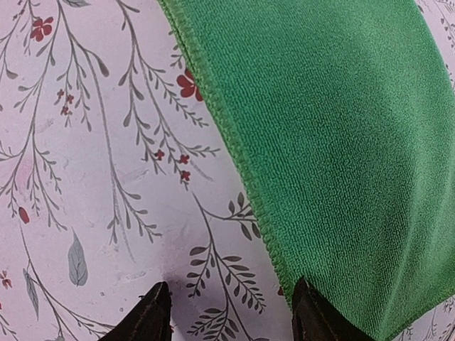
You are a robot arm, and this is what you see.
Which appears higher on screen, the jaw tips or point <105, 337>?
the jaw tips
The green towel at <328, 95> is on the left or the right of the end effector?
right
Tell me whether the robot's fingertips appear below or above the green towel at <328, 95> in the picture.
below
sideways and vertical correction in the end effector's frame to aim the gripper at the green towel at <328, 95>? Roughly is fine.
right by 4 cm, then up by 8 cm
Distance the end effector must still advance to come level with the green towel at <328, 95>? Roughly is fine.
4 cm
